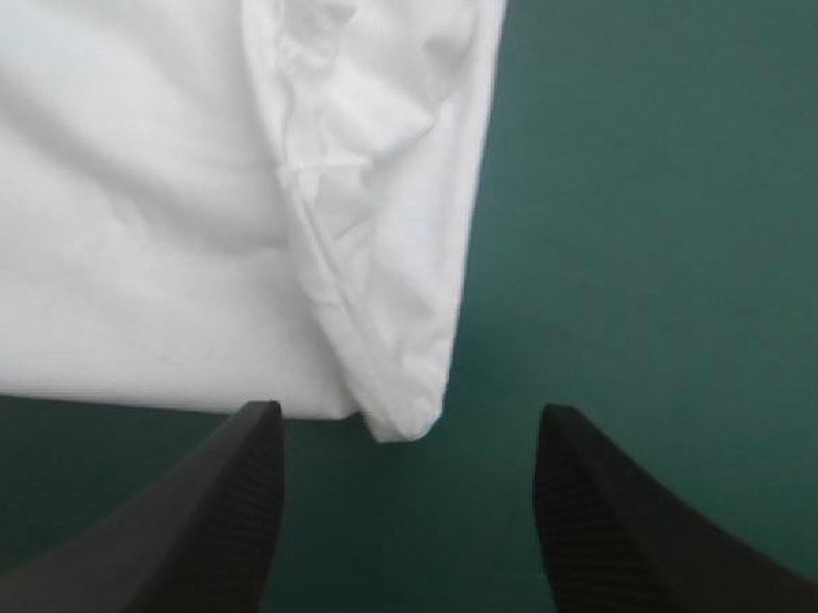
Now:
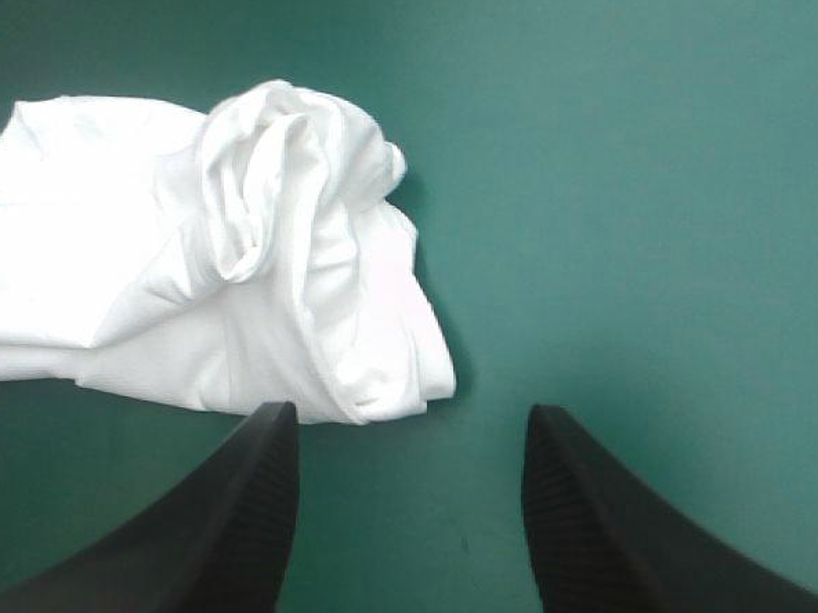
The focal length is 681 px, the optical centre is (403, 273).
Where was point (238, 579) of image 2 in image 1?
on the gripper
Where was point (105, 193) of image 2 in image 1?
out of view
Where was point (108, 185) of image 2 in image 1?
out of view
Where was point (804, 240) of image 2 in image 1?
out of view
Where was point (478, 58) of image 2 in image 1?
out of view
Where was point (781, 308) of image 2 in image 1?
out of view
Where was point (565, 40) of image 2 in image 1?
out of view
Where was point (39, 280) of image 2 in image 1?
out of view
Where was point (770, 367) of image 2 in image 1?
out of view
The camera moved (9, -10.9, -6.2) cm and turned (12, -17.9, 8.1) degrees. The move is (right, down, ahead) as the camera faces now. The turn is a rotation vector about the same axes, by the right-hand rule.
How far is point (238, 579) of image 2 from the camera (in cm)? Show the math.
Same point in image 1: it moves with the camera, so can't triangulate
Depth by eye ≈ 8.6 cm
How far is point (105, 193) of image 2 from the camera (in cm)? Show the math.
Same point in image 1: out of view, so can't triangulate
Depth by eye ≈ 34.1 cm
